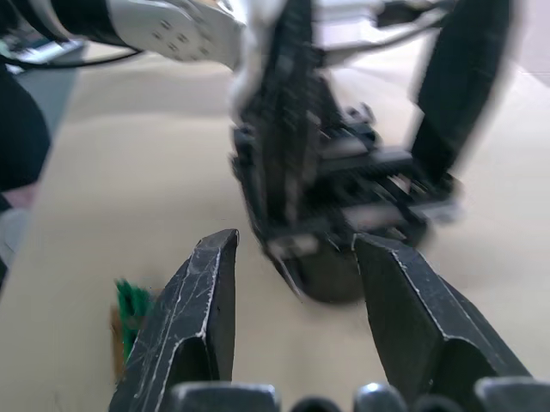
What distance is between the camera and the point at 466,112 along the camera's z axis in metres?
0.103

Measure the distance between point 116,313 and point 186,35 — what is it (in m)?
0.182

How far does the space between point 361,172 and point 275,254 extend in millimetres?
47

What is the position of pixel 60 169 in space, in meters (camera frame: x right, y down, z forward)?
(-0.150, -0.023, 0.229)

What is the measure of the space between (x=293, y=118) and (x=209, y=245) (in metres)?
0.044

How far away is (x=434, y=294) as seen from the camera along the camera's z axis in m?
0.065

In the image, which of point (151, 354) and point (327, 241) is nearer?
point (151, 354)

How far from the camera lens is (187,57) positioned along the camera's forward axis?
0.242 m

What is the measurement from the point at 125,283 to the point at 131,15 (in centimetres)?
17.9

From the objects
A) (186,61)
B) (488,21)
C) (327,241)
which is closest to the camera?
(488,21)

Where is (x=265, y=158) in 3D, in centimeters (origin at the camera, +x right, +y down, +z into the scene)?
(-0.3, -1.4, 10.7)

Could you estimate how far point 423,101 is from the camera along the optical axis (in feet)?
0.385

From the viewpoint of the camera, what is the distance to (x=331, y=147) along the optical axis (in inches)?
5.47

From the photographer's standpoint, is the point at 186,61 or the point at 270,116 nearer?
the point at 270,116

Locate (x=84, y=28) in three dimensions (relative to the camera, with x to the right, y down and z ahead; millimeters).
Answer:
(-138, -125, 238)

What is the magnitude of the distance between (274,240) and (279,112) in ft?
0.156

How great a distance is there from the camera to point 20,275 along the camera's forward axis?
6.84 inches

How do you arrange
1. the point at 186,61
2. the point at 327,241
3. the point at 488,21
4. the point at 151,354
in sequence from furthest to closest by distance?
the point at 186,61 → the point at 327,241 → the point at 488,21 → the point at 151,354

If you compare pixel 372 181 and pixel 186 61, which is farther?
pixel 186 61

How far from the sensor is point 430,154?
12.7 cm

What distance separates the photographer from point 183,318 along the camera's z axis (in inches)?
2.38

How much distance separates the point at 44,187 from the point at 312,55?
21.1 cm

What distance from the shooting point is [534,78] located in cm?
26.9
